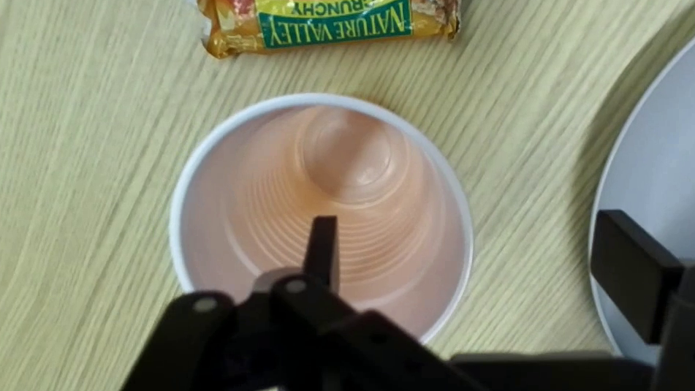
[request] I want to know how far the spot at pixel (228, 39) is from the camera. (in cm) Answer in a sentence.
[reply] Looking through the camera, the spot at pixel (228, 39) is about 24.6 centimetres away.
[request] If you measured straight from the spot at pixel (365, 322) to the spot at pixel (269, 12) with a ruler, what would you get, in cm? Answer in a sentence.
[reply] distance from the spot at pixel (365, 322) to the spot at pixel (269, 12) is roughly 17.7 centimetres
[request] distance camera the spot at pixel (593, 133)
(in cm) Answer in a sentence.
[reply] Looking through the camera, the spot at pixel (593, 133) is about 26.0 centimetres away.
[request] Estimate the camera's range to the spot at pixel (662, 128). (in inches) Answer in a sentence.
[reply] The distance between the lens and the spot at pixel (662, 128) is 9.9 inches.
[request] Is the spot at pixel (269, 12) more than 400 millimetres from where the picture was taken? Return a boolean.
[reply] False
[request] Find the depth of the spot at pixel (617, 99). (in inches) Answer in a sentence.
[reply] The z-distance from the camera to the spot at pixel (617, 99) is 10.0 inches.
